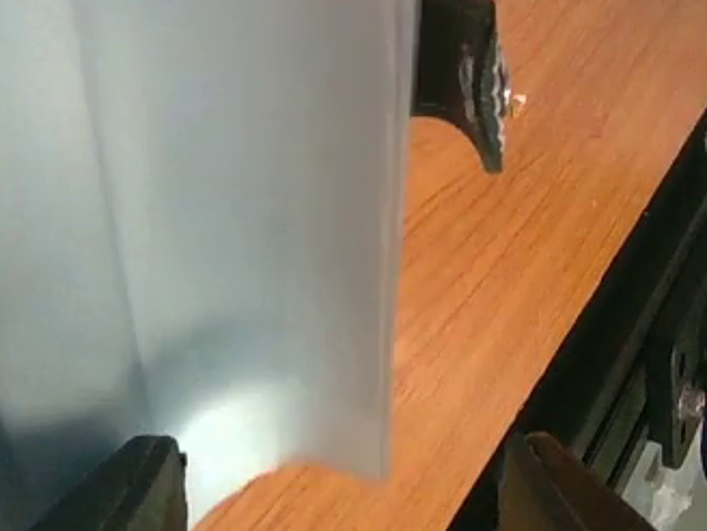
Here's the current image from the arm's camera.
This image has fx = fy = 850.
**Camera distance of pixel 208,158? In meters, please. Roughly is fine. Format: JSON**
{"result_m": 0.11}

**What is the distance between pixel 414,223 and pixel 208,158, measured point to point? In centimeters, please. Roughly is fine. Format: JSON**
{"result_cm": 6}

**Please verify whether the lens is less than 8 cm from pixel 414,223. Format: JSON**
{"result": false}

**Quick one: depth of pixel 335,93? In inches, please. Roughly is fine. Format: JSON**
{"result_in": 5}

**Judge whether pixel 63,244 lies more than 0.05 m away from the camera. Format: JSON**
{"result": true}

